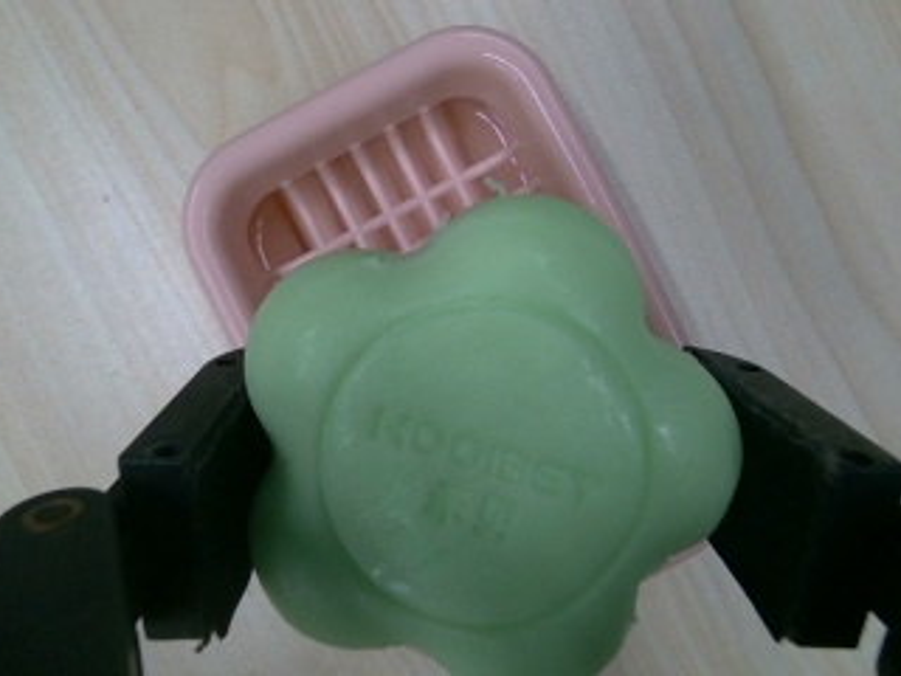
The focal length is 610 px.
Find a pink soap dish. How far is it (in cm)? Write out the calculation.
Location: (443, 130)
Endpoints: (192, 185), (606, 185)
Size in the image = 606 - 192 = 414 px
True size ~ 8.6 cm
Distance = focal length * true size / size in the image = 610 * 8.6 / 414 = 12.7 cm
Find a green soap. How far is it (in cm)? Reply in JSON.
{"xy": [505, 437], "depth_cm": 6.1}
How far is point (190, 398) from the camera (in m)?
0.077
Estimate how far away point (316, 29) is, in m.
0.159
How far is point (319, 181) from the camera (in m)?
0.139
